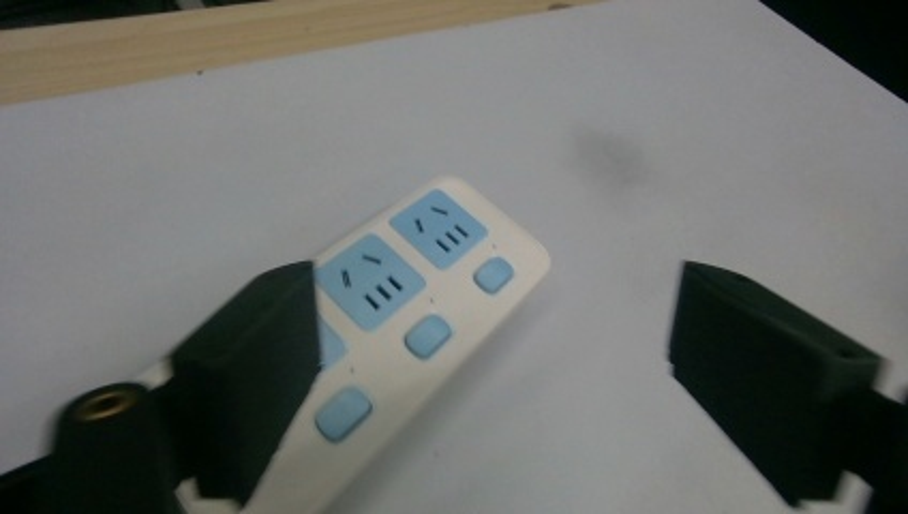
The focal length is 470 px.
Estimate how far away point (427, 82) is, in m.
0.311
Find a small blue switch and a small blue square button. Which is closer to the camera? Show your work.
Small blue switch: pixel (341, 414), depth ≈ 15.6 cm
Small blue square button: pixel (427, 337), depth ≈ 17.9 cm
Depths: 15.6 < 17.9
Closer: small blue switch
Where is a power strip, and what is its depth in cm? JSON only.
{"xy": [429, 273], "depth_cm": 19.5}
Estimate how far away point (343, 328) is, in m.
0.173
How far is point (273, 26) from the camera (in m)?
0.334
